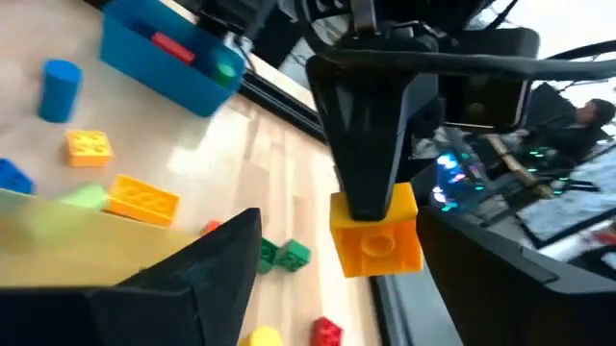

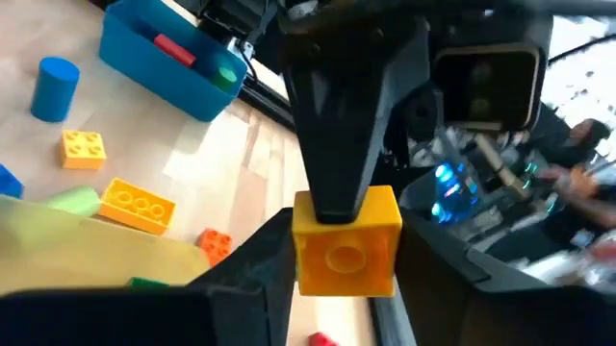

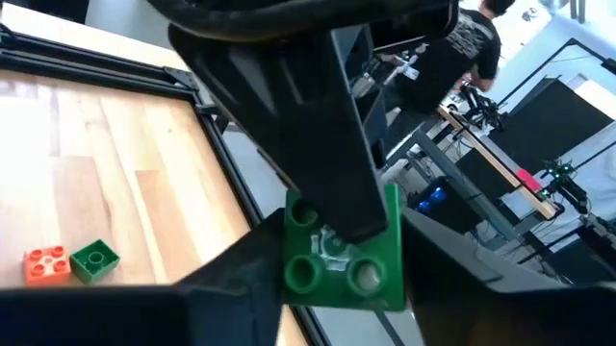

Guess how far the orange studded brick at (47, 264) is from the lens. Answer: 30.1 cm.
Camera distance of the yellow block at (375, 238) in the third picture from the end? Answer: 11.4 cm.
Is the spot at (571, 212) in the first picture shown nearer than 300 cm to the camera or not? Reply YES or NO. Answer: NO.
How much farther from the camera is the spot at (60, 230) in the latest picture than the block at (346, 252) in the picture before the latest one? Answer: 24.7 cm.
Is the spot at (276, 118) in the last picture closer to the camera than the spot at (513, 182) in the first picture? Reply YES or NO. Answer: YES.
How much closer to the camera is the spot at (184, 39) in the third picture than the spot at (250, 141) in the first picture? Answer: 43.3 cm.
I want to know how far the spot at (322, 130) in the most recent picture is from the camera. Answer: 7.9 cm.
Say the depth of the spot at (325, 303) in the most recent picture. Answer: 8.4 cm.
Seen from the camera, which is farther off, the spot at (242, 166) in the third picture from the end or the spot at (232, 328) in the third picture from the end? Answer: The spot at (242, 166) in the third picture from the end.
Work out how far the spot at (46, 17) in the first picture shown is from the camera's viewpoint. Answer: 40.3 cm.
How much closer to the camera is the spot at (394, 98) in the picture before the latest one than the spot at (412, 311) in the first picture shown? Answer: 38.3 cm.
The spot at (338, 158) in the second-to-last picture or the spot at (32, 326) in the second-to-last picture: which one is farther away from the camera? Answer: The spot at (338, 158) in the second-to-last picture.
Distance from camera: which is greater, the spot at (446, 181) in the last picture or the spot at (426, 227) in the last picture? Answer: The spot at (446, 181) in the last picture.
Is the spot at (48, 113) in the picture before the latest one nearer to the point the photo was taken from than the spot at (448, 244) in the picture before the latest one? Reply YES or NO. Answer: NO.
